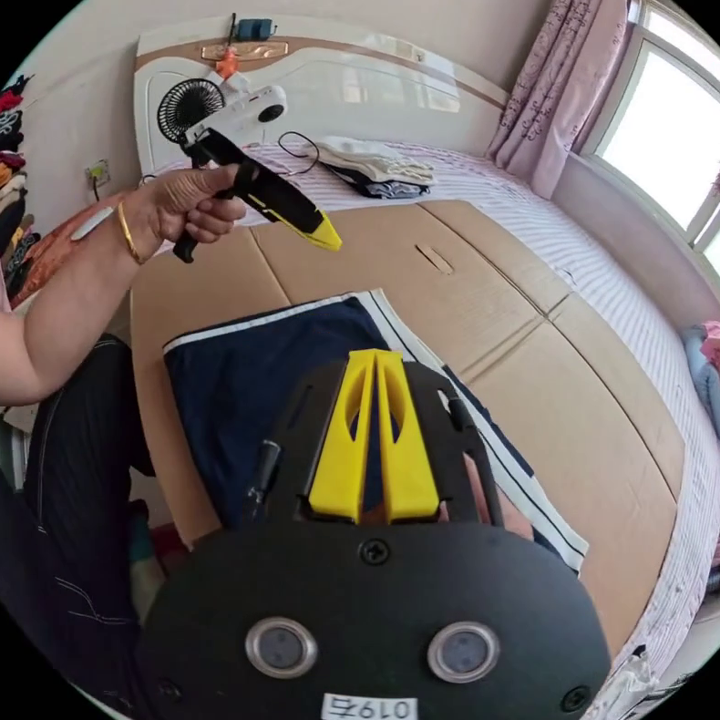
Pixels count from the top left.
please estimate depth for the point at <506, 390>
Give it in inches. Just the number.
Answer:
27.1
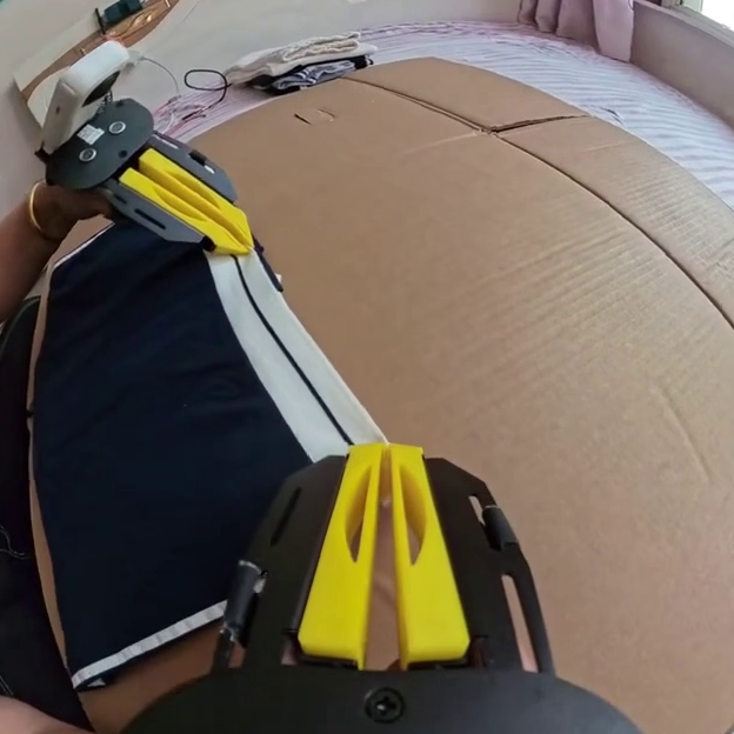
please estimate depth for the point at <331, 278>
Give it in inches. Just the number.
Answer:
22.2
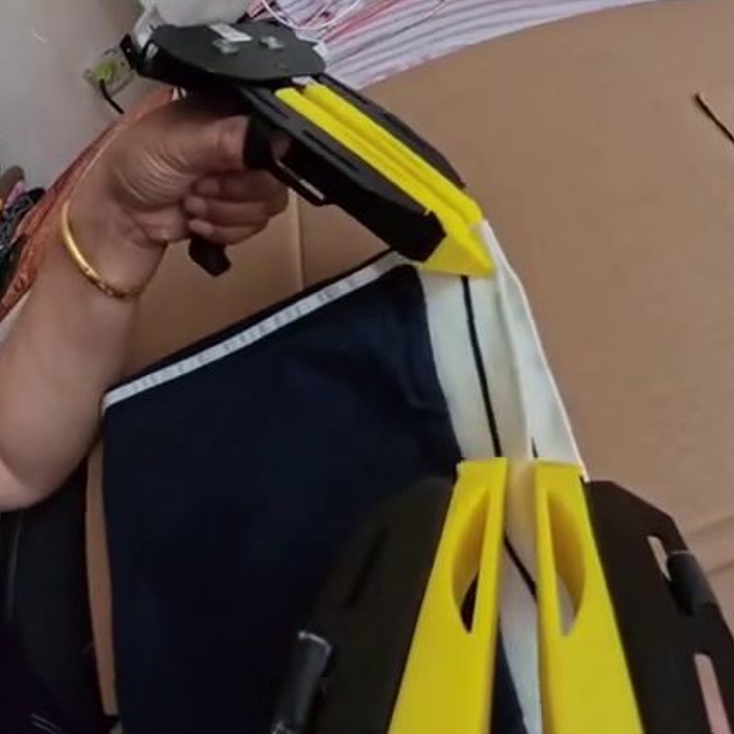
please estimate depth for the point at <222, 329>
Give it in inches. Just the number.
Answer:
25.0
